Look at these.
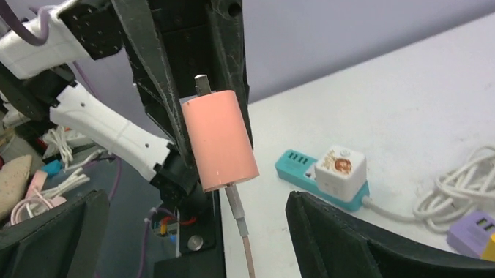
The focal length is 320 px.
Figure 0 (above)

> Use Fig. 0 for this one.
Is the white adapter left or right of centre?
Right
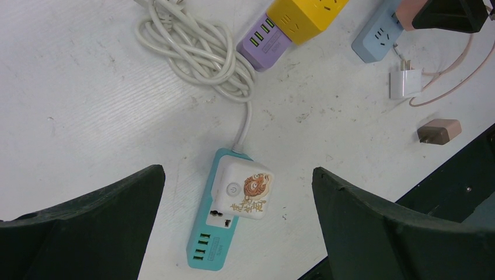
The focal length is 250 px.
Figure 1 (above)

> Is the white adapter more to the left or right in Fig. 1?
Right
